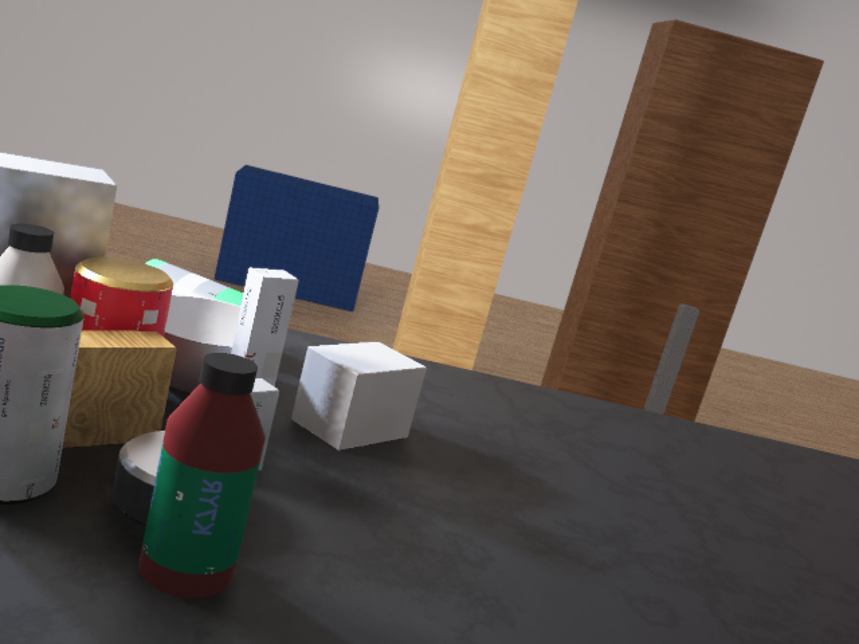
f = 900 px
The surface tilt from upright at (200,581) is 0 degrees.
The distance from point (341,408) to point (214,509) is 257 mm.
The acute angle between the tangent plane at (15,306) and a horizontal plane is 1 degree.
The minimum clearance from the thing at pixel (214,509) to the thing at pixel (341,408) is 204 mm.
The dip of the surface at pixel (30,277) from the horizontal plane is 60 degrees.
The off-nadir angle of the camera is 76 degrees.
